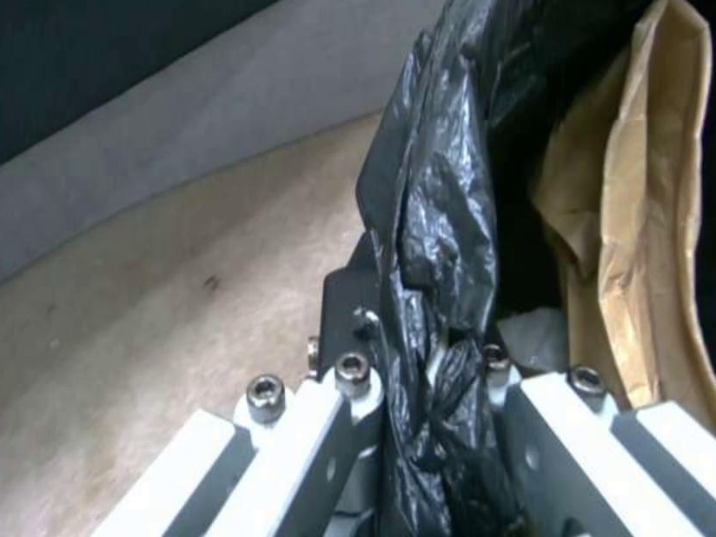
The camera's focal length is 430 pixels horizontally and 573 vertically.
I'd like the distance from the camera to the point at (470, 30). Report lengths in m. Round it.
0.12
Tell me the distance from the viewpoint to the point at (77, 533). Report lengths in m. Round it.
0.37
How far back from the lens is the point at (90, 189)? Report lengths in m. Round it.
0.49
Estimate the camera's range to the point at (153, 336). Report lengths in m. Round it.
0.46
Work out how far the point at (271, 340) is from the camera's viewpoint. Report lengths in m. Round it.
0.45
